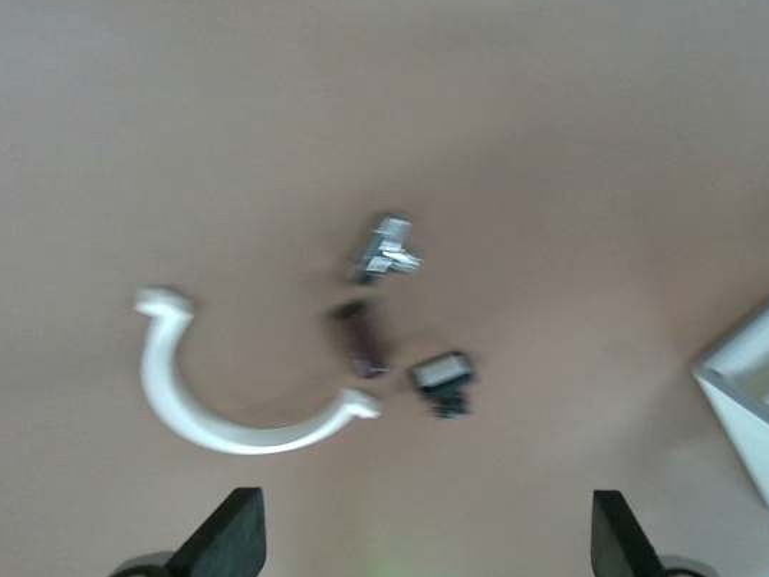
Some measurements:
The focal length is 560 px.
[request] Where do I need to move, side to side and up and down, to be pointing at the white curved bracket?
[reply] Correction is 0.202m to the left and 0.041m up.
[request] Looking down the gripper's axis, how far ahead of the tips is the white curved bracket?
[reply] 0.239m along the approach axis.
